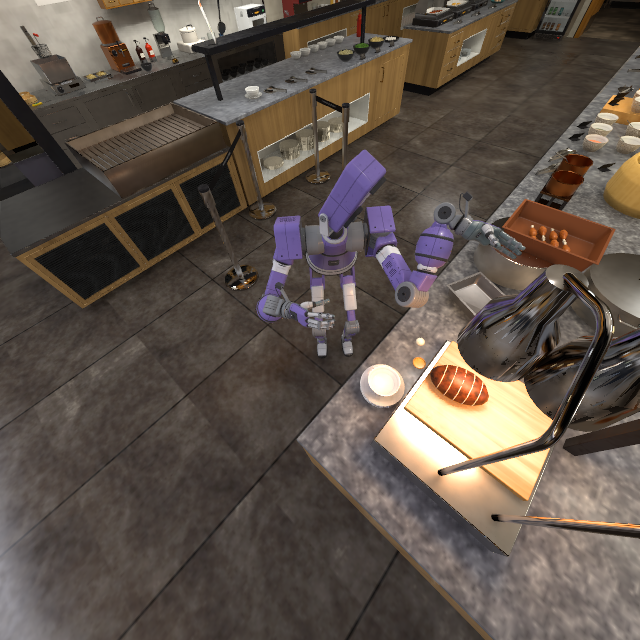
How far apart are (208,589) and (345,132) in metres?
3.566

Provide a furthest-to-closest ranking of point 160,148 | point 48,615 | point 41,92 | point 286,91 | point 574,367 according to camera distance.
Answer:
1. point 41,92
2. point 286,91
3. point 160,148
4. point 48,615
5. point 574,367

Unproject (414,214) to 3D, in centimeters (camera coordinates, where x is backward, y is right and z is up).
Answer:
(-299.0, 104.0, 116.1)

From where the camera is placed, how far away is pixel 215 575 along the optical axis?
55.81 inches

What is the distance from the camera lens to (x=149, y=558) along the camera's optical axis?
57.88 inches

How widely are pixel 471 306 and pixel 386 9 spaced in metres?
7.870

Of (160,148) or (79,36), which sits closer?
(160,148)

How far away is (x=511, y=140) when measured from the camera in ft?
12.418

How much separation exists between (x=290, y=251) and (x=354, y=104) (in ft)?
12.621

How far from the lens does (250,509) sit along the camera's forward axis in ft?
5.147

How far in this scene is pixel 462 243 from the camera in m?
2.697

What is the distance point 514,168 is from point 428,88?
2.603 m

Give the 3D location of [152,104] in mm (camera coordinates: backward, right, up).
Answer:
(-3725, -2297, 2955)

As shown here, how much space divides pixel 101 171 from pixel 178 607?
9.086 feet

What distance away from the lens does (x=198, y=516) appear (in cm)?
156.3

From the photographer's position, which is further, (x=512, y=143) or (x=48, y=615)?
(x=512, y=143)

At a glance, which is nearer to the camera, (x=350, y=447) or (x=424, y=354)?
(x=350, y=447)

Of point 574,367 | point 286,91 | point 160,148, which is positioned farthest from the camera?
point 286,91

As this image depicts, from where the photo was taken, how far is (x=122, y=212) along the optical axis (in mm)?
2201

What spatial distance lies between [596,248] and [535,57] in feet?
24.791

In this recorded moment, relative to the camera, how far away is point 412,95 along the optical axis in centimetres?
487.1

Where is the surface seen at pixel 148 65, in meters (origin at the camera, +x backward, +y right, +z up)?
(-3.510, -2.216, 3.288)

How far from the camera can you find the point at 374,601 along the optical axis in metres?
1.334
